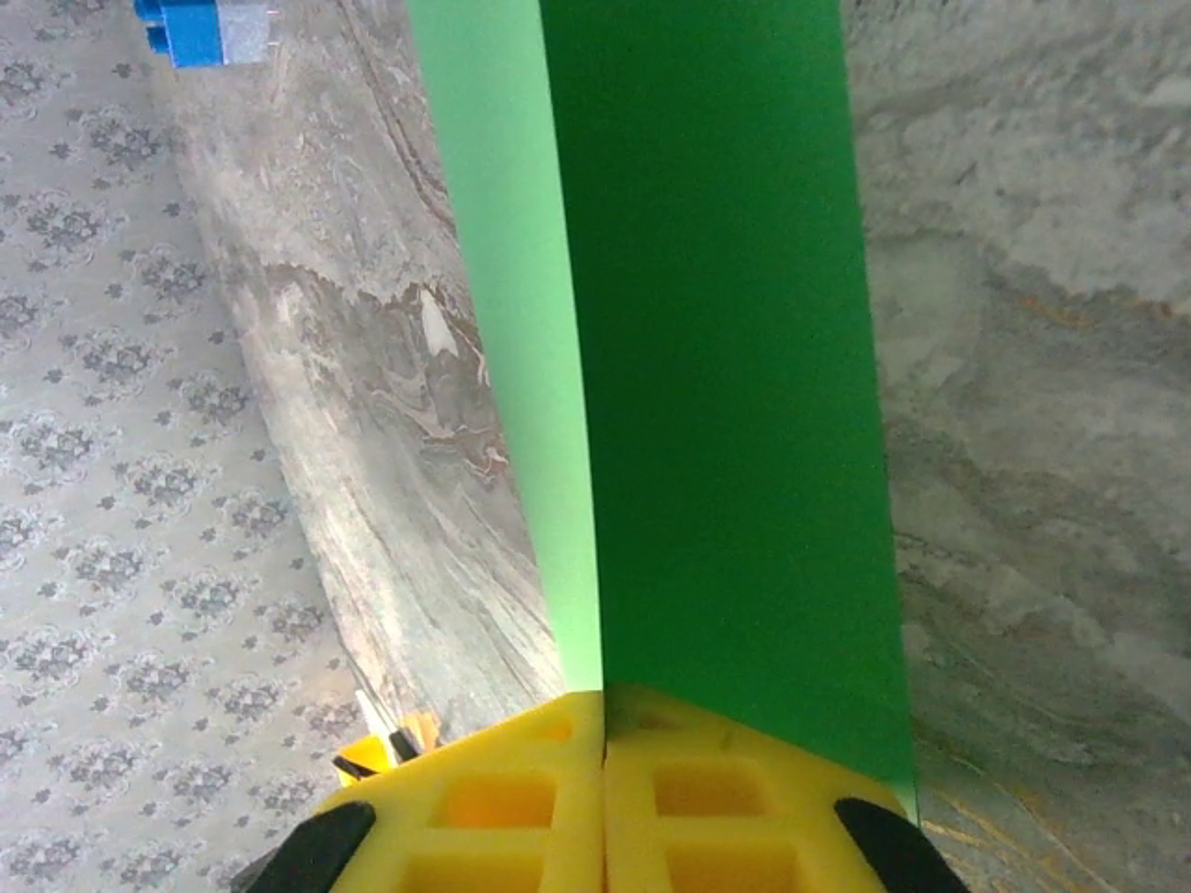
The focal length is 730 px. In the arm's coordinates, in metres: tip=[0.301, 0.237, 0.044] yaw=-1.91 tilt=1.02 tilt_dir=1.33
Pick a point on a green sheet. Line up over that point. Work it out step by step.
Green sheet: pixel (652, 177)
Going straight down, the gripper lands at: (775, 631)
Gap right in the picture ~ -0.014 m
Gap up in the picture ~ 0.063 m
Picture right, in the arm's axes = (cos(yaw), sin(yaw)) = (cos(-1.91), sin(-1.91)) = (-0.333, -0.943)
Picture up, in the arm's axes = (-sin(yaw), cos(yaw)) = (0.943, -0.333)
Move = gap right * picture right + gap up * picture up = -0.014 * (-0.333, -0.943) + 0.063 * (0.943, -0.333) = (0.064, -0.008) m
Goal = tip + move = (0.301, 0.237) + (0.064, -0.008) = (0.365, 0.229) m
Length of the move = sqrt(0.064**2 + (-0.008)**2) = 0.064 m
Already lined up (within 0.02 m)? 0.064 >= 0.02, so no
